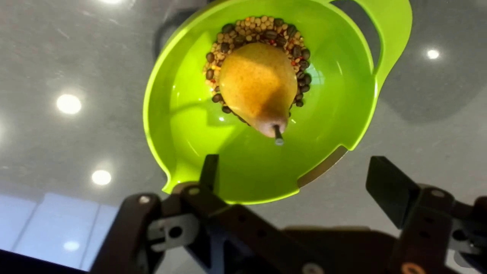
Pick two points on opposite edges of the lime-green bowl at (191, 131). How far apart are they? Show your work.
True size ≈ 18.2 cm
Edges: (144, 101), (376, 101)
Apparent size = 376 - 144 = 232 px
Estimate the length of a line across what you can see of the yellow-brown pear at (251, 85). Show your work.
True size ≈ 6.5 cm
Edges: (220, 76), (293, 98)
Apparent size = sqrt((293 - 220)^2 + (98 - 76)^2) = 76 px
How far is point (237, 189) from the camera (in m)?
0.279
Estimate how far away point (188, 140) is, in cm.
28.0
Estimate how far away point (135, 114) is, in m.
0.294
